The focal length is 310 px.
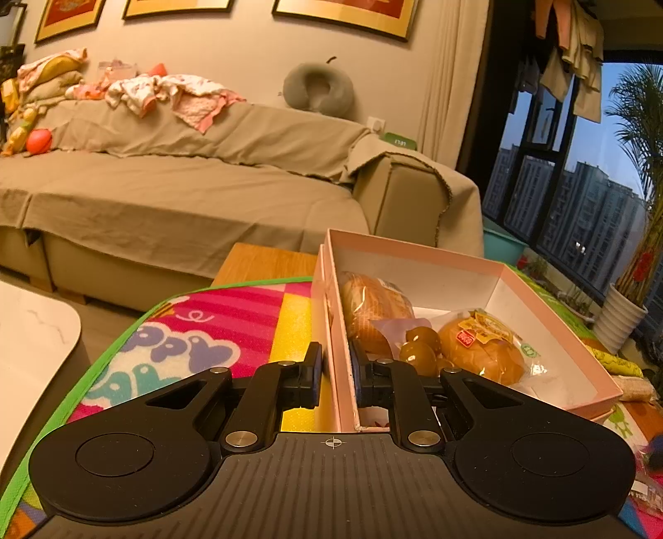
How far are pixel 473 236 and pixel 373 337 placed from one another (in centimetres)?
65.5

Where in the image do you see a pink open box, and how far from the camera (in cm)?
(560, 332), 19.5 cm

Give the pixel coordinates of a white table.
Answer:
(29, 340)

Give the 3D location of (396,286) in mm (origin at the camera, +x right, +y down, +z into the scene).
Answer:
(61, 12, 293)

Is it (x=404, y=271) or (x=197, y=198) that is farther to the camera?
(x=197, y=198)

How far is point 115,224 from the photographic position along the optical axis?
70.1 centimetres

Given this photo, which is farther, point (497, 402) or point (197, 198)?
point (197, 198)

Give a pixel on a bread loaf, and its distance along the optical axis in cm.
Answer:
[375, 307], 22.5 cm

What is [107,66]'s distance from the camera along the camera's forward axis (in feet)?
3.474

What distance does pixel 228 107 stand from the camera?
1.146m

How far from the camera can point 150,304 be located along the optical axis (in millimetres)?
825

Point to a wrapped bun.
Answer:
(481, 353)

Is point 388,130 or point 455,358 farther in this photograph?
point 388,130

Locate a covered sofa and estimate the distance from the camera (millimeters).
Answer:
[166,207], 700 millimeters

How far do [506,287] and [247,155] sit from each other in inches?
47.29

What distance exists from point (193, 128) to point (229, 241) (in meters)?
0.767

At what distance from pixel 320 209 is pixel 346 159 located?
1.563 ft

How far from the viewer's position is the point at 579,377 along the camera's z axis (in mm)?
165

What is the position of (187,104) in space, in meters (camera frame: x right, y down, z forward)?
(-0.630, -0.735, 1.099)

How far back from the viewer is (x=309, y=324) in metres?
0.249

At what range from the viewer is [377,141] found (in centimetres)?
99.0

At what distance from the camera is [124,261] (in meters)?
0.752
